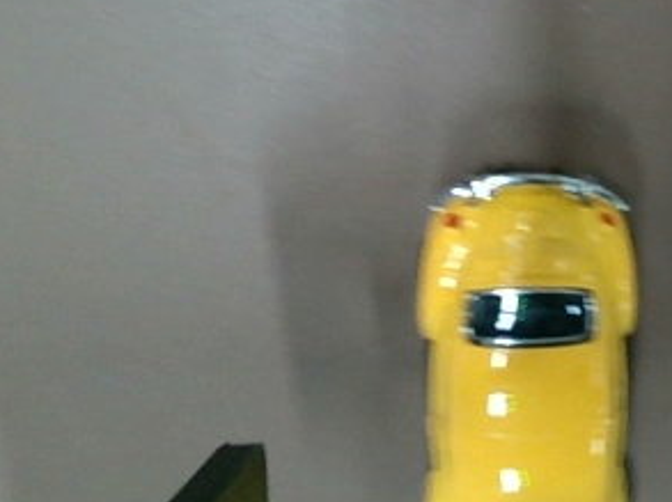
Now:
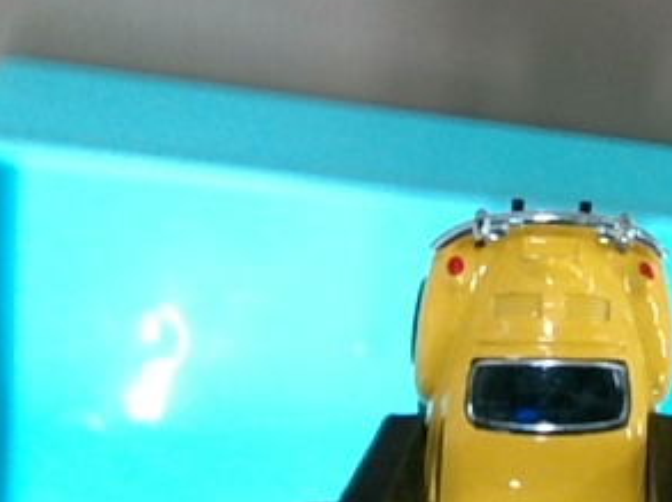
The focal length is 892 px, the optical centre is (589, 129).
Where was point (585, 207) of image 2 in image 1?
moved
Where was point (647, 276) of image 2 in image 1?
moved
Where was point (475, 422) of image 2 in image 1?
moved
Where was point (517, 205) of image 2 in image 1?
moved
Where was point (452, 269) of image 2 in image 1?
moved
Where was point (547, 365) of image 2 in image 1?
moved
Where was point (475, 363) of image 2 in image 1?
moved
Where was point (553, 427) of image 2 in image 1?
moved
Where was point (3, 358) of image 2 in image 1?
out of view
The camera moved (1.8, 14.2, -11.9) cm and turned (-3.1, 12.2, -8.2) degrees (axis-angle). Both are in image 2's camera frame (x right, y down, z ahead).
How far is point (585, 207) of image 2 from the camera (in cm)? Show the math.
Match in image 1: it moved, so can't triangulate
Depth by eye ≈ 16.2 cm
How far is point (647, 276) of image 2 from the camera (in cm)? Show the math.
Match in image 1: it moved, so can't triangulate
Depth by eye ≈ 15.6 cm
